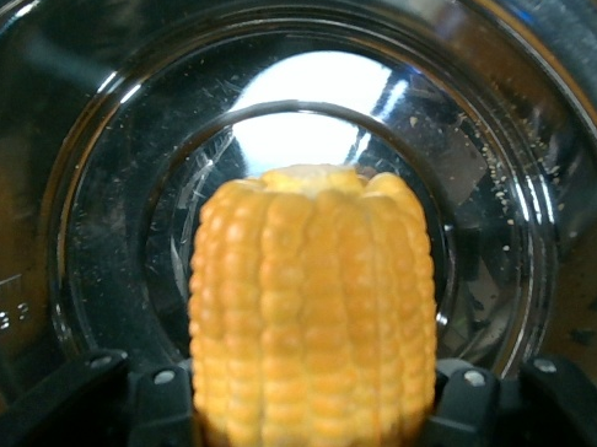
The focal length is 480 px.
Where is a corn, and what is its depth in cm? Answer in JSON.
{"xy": [312, 299], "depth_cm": 9.8}
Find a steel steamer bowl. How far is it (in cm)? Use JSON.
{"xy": [189, 27], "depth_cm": 16.6}
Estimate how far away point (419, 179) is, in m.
0.188
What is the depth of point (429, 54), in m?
0.166
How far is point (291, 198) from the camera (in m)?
0.104
